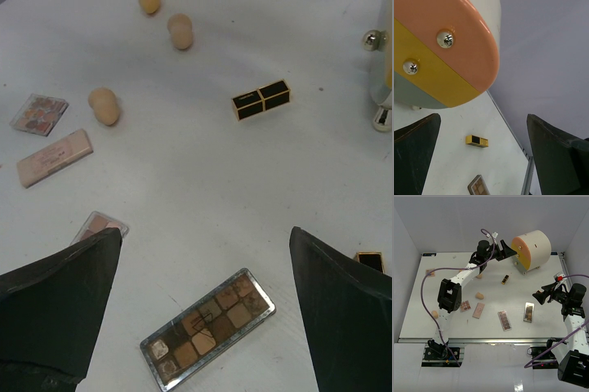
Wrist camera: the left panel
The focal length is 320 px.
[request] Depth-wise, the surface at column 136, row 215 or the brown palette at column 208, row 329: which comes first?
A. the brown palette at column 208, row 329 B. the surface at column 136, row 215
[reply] A
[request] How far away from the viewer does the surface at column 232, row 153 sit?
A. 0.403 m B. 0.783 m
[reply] A
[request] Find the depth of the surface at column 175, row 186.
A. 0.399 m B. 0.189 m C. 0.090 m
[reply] A
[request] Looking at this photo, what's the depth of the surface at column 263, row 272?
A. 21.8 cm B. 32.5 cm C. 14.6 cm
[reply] B
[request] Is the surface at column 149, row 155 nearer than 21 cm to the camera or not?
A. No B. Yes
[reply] A
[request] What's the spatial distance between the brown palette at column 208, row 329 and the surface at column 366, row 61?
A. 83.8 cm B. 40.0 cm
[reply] B
